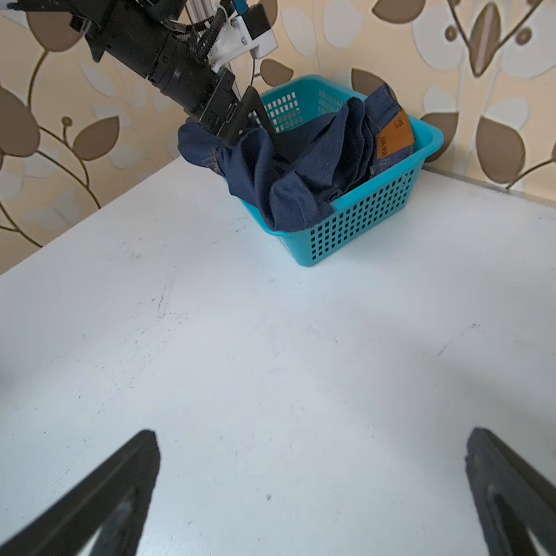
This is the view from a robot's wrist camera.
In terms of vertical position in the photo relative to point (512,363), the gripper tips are further down.
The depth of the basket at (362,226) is 44.0 cm.
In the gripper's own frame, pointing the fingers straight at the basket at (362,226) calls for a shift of 7.7 cm to the right and 5.8 cm down.
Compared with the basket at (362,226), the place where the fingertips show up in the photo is lower.
